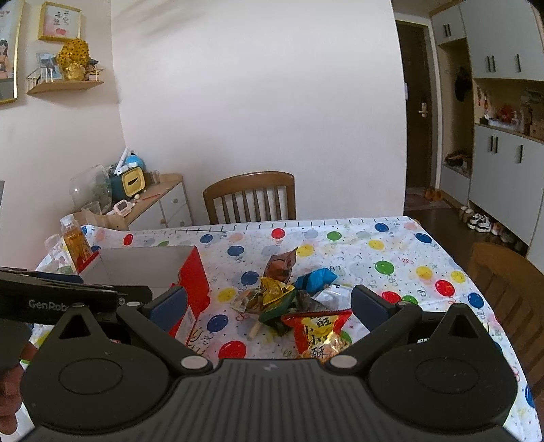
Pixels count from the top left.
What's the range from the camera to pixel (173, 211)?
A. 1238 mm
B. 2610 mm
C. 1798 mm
A.
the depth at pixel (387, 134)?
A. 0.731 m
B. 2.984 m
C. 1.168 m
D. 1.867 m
C.
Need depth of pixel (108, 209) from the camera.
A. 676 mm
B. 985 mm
B.
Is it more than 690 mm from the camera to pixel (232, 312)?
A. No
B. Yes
A.
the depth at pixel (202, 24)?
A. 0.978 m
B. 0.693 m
A.
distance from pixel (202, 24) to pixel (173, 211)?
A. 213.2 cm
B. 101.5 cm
B.
